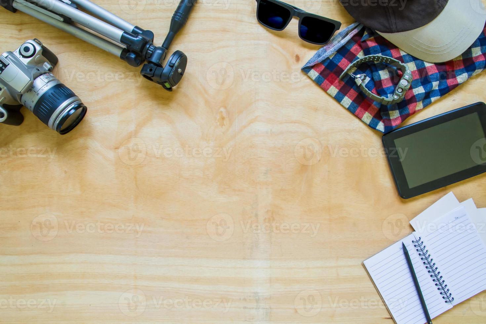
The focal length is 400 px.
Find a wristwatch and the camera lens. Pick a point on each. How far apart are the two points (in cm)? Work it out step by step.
Wristwatch: at (390, 61), depth ~ 62.0 cm
Camera lens: at (54, 104), depth ~ 58.7 cm
Gap in the image plane ~ 50.6 cm
Depth gap = 62.0 - 58.7 = 3.3 cm
Total distance = sqrt(gap in the image plane**2 + depth gap**2) = sqrt(50.6**2 + 3.3**2) = 50.7 cm
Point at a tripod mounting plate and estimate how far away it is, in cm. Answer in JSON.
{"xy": [166, 72], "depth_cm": 59.2}
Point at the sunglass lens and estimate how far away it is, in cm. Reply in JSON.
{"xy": [316, 30], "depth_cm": 64.1}
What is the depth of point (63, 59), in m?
0.65
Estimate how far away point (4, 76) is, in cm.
58.3
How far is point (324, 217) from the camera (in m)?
0.64
